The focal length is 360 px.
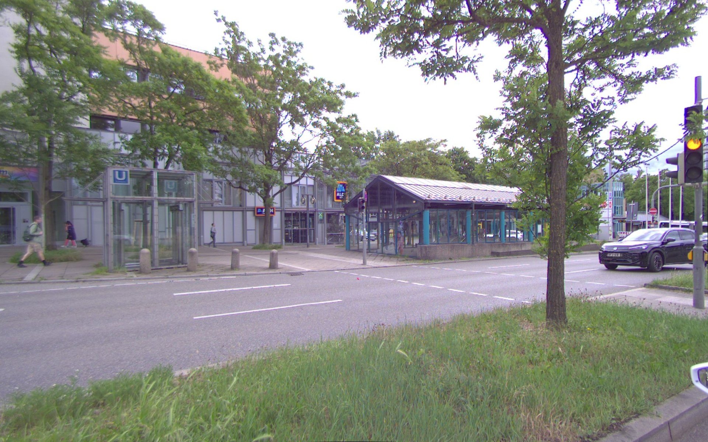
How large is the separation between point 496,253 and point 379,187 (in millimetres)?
8054

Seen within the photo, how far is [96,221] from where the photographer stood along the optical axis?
2367cm

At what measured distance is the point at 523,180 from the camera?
4.73 metres

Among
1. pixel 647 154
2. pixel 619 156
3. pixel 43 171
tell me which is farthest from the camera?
pixel 43 171

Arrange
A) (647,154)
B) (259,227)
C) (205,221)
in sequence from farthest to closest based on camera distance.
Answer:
(259,227) > (205,221) > (647,154)

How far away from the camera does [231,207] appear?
28.9 m

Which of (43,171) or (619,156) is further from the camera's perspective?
(43,171)

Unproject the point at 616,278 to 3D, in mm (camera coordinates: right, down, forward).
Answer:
(7516, 1527, 10489)

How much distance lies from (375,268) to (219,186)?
18.9m

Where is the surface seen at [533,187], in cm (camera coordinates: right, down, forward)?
(239, -47, 492)

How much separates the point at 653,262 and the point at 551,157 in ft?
40.5

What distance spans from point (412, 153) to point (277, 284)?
22.8 metres

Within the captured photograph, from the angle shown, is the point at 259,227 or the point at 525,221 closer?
the point at 525,221

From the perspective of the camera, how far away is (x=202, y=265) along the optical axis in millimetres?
13522

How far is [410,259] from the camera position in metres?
17.3

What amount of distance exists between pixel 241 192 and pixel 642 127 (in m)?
28.1

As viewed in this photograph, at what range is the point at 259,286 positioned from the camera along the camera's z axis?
9.60 meters

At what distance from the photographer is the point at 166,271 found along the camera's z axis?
1231 centimetres

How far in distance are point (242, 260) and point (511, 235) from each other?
17878mm

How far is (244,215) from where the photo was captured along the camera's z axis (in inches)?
1157

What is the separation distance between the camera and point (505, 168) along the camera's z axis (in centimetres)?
466

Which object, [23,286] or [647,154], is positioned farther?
[23,286]

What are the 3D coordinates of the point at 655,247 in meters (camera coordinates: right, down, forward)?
(11.11, 0.85, 13.49)
